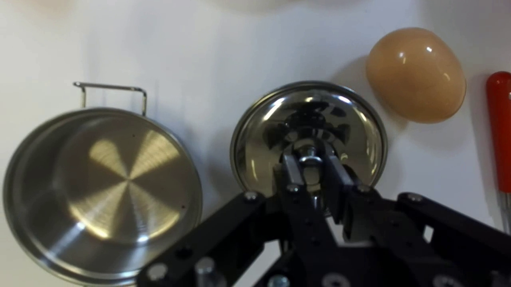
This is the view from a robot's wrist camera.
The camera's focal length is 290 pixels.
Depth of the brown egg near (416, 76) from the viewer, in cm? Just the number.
15.7

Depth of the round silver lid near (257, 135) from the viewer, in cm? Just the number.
17.4

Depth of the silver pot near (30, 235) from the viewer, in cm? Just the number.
15.4

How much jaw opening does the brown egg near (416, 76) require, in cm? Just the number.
5.9

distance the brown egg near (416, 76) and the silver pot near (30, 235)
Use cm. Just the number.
22.1

